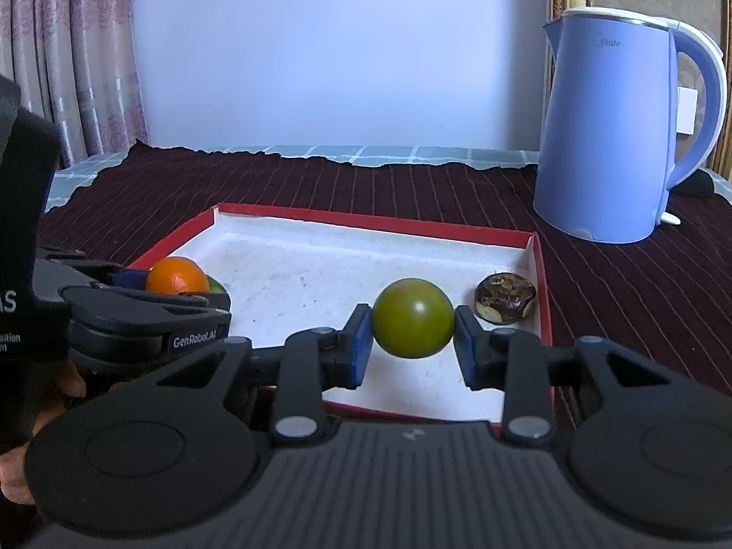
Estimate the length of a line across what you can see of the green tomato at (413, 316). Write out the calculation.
Physical span ≈ 2.9 cm
Opposite edges: (413, 277), (413, 359)
Span in the image = 359 - 277 = 82 px
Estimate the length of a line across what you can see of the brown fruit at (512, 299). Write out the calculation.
Physical span ≈ 4.3 cm
Opposite edges: (474, 299), (535, 299)
Span in the image = 535 - 474 = 61 px
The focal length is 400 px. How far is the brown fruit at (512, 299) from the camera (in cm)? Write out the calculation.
Distance from the camera = focal length × physical span / span in the image = 400 × 4.3 / 61 = 28.2 cm
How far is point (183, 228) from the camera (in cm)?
34.0
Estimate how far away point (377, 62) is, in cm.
85.8
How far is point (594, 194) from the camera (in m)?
0.371
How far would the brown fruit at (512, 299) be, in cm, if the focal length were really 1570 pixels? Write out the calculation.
Distance from the camera = focal length × physical span / span in the image = 1570 × 4.3 / 61 = 110.7 cm
